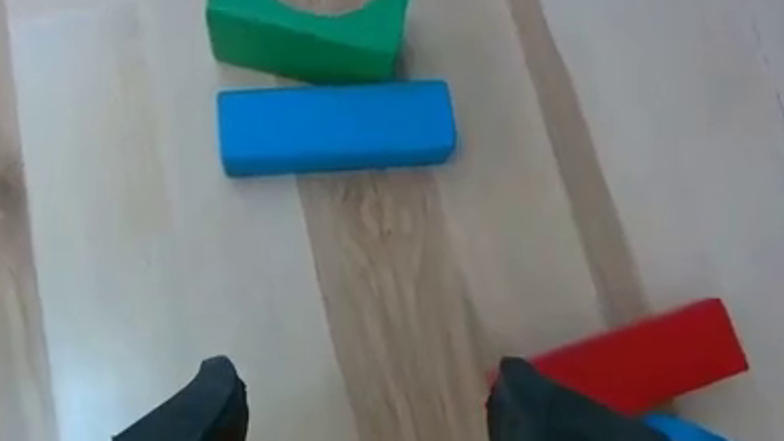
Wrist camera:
**Length of the blue bar located at [295, 131] (centimeters)? Just the number.**
7.5

**How wide must the gripper open to fit around the blue bar located at [295, 131] (centimeters)? Just the number.**
2.6

**Now find how far the red block located at [666, 355] is from the blue bar located at [295, 131]. Report lengths in centimeters. Just the number.**
13.3

